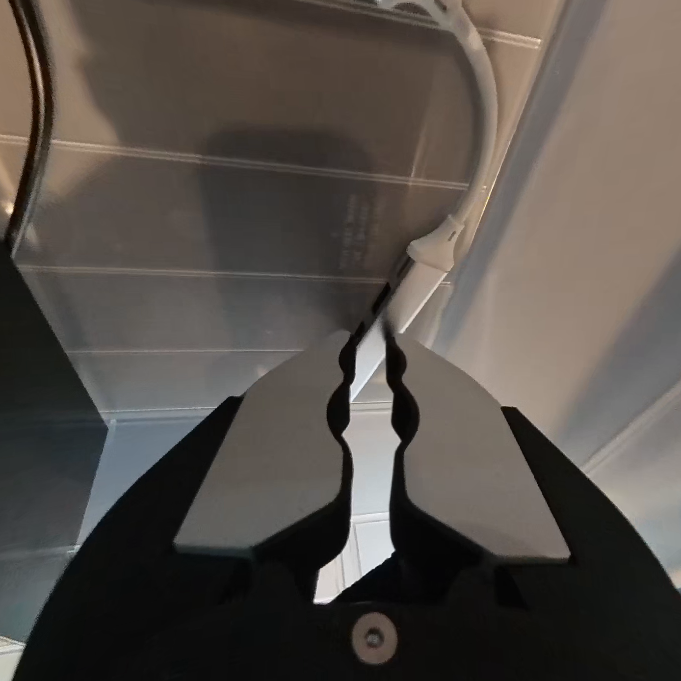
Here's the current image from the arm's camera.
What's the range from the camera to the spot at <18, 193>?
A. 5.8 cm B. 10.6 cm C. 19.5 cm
B
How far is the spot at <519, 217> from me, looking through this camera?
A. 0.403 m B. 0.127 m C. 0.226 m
B
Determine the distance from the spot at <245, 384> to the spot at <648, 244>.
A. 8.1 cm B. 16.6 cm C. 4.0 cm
B
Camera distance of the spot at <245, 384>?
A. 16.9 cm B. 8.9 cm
A
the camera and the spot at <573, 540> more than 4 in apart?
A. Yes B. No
B
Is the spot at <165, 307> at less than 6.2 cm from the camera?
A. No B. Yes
A
